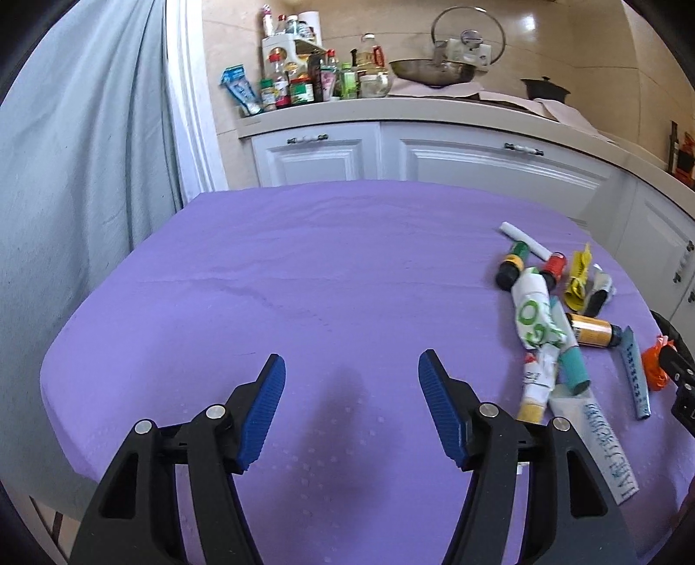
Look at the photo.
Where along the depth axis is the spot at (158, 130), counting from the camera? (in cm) approximately 38.6 centimeters
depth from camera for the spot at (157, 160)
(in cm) approximately 41.0 centimeters
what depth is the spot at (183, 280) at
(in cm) approximately 27.1 centimeters
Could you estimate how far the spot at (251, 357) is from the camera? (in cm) approximately 18.3 centimeters
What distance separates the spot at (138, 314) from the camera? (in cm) approximately 22.8 centimeters
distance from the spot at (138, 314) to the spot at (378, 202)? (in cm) approximately 35.9 centimeters
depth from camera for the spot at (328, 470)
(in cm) approximately 12.0 centimeters
